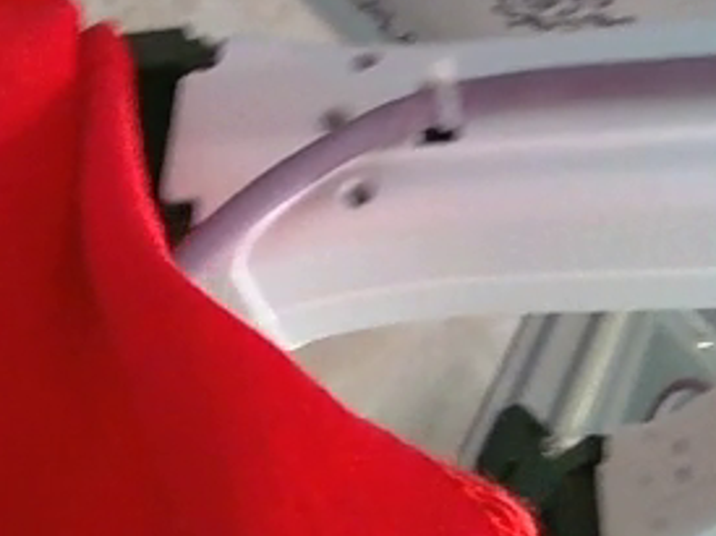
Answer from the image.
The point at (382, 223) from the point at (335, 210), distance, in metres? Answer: 0.010 m
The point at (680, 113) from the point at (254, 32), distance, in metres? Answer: 0.455 m
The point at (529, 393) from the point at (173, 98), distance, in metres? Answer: 0.460 m
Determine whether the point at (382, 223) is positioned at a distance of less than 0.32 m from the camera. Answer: yes
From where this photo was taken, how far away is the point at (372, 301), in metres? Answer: 0.225 m
